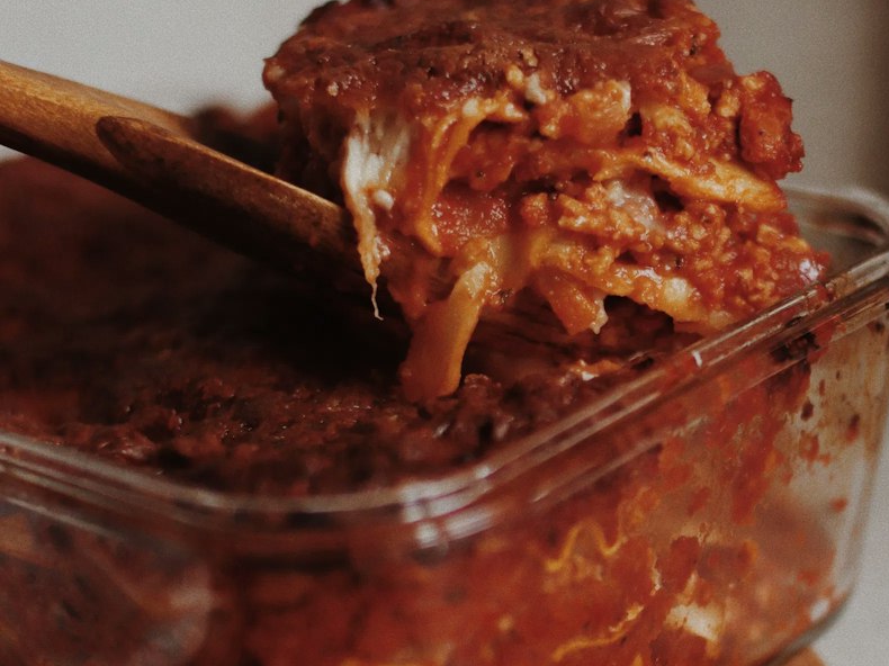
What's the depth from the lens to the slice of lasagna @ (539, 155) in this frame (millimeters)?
464 millimeters
